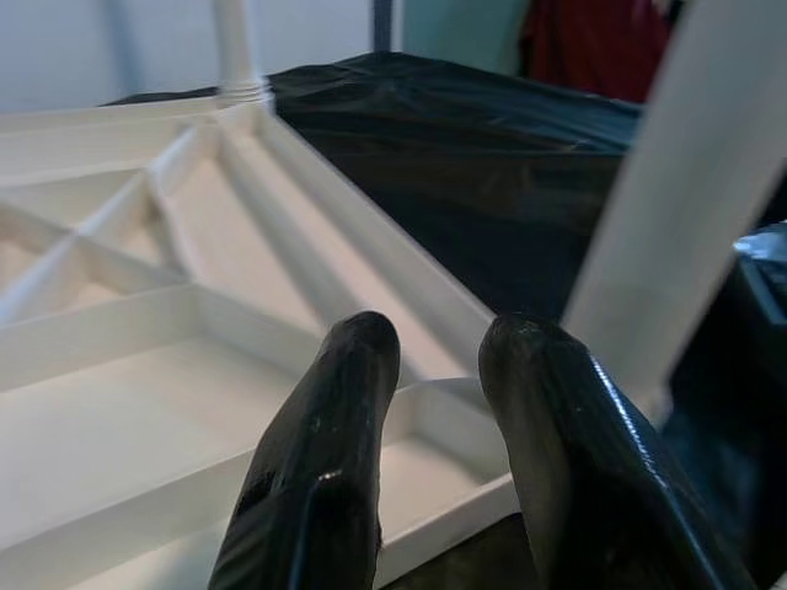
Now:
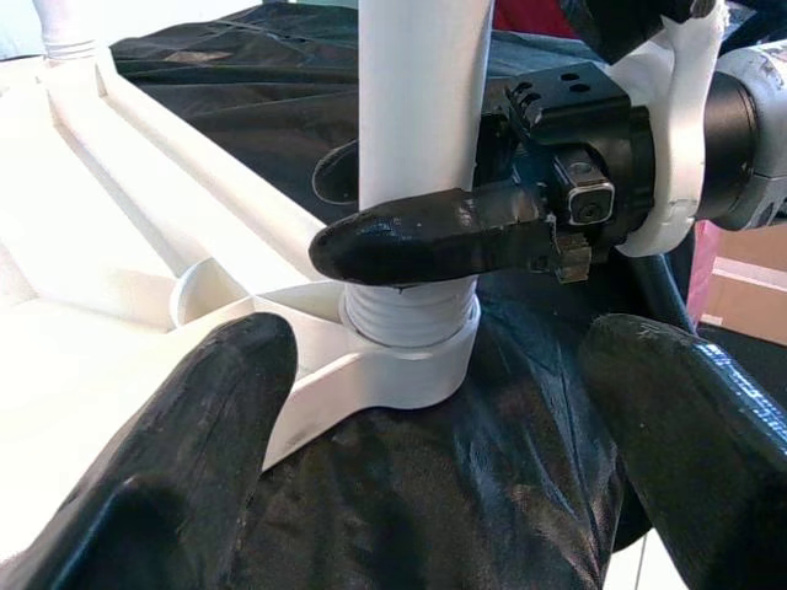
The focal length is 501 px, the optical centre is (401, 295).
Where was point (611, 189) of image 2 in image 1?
moved
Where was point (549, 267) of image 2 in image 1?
moved
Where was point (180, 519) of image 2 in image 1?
on the gripper
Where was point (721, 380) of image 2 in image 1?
on the gripper
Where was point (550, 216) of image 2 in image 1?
moved
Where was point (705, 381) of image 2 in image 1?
on the gripper
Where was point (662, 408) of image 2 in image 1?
on the gripper
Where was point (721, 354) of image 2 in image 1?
on the gripper
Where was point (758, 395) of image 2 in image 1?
on the gripper
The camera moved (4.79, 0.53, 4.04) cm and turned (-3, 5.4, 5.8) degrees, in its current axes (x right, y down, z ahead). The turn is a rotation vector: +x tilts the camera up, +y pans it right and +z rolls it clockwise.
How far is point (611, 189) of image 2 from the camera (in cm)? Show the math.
In image 1: it moved, so can't triangulate
Depth by eye ≈ 13.2 cm
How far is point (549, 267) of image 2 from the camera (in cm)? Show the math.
In image 1: it moved, so can't triangulate
Depth by eye ≈ 14.8 cm
